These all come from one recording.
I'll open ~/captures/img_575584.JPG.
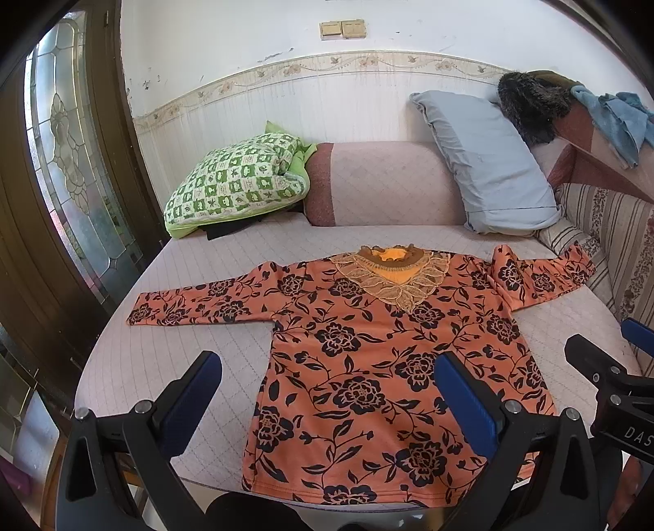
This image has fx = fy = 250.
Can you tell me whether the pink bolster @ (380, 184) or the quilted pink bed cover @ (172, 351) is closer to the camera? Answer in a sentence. The quilted pink bed cover is in front.
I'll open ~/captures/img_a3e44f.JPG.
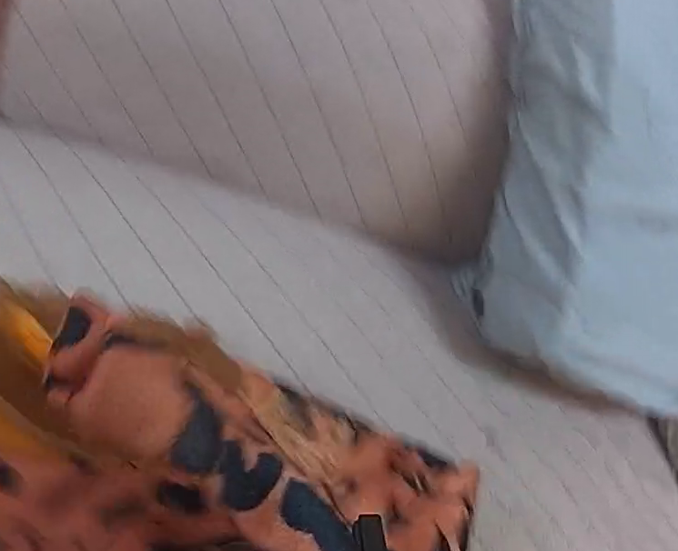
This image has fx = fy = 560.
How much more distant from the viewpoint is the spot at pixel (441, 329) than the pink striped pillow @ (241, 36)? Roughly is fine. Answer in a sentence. It's 6 cm farther away.
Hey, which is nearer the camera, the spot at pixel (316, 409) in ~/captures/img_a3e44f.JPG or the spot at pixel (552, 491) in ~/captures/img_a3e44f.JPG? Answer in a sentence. It looks like the spot at pixel (316, 409) in ~/captures/img_a3e44f.JPG is nearer.
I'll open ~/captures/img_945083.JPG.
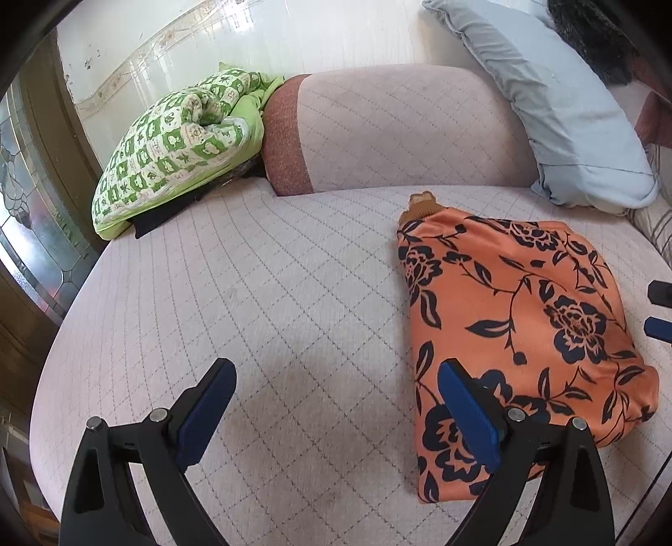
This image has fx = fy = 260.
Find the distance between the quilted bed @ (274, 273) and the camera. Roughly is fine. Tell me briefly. 31 cm from the camera.
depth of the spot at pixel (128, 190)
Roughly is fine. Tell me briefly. About 36 cm from the camera.
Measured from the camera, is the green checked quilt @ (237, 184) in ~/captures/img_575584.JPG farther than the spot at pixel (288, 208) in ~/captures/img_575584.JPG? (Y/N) N.
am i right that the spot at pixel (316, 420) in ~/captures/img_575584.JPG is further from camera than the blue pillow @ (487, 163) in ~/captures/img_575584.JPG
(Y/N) N.
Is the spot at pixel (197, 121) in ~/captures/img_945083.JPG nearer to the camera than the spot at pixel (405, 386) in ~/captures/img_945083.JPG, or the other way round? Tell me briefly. Looks like the spot at pixel (405, 386) in ~/captures/img_945083.JPG.
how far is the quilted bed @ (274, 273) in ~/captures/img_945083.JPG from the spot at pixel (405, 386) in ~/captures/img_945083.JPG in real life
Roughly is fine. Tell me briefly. About 20 cm.
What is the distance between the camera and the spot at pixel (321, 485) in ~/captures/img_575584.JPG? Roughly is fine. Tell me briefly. Close to 24 cm.
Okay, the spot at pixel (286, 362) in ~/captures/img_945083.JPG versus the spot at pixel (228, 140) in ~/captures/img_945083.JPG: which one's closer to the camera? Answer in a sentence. The spot at pixel (286, 362) in ~/captures/img_945083.JPG sits closer.
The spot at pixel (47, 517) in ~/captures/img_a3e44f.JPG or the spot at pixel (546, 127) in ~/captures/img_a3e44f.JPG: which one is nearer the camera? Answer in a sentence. The spot at pixel (47, 517) in ~/captures/img_a3e44f.JPG is the nearer one.
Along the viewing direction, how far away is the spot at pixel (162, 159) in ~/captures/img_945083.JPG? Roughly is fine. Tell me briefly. Around 32 cm.
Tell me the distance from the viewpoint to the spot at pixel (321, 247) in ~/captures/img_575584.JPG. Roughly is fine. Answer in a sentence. The spot at pixel (321, 247) in ~/captures/img_575584.JPG sits about 67 cm away.
